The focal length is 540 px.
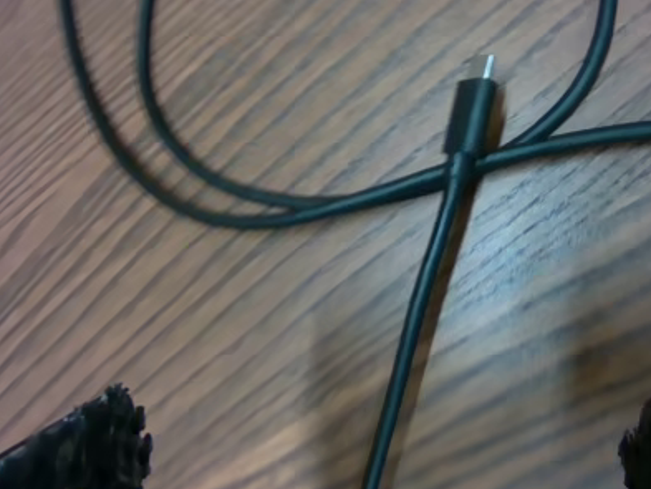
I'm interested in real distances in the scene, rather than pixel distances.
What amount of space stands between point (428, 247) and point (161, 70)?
0.123 metres

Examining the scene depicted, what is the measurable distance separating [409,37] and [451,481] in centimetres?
13.1

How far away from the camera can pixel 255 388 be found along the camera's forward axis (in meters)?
0.173

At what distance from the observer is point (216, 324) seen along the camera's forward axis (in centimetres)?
18.1

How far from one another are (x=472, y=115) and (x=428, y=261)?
0.131ft

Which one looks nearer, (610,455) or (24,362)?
(610,455)

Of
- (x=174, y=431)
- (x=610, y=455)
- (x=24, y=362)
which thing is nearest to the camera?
(x=610, y=455)

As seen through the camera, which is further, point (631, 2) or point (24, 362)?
point (24, 362)

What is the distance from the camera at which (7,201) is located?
22.5 centimetres

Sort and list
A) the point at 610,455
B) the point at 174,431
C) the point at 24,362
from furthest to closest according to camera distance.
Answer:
1. the point at 24,362
2. the point at 174,431
3. the point at 610,455

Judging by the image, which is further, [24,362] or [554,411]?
[24,362]

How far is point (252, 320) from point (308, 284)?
2.2 centimetres

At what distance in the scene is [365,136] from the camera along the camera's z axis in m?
0.166

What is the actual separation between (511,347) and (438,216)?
0.135 feet

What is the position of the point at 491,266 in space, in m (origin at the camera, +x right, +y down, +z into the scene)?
(0.046, 0.006, 0.146)

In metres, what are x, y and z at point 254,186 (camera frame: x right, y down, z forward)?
(-0.023, -0.019, 0.180)

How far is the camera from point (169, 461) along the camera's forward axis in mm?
183

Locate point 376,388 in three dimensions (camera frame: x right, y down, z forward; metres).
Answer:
(0.015, 0.042, 0.157)

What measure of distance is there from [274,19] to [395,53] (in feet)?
0.154

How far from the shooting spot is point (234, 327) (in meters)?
0.178

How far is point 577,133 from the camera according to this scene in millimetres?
134

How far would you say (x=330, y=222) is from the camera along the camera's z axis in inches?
6.60

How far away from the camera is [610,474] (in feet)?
0.425
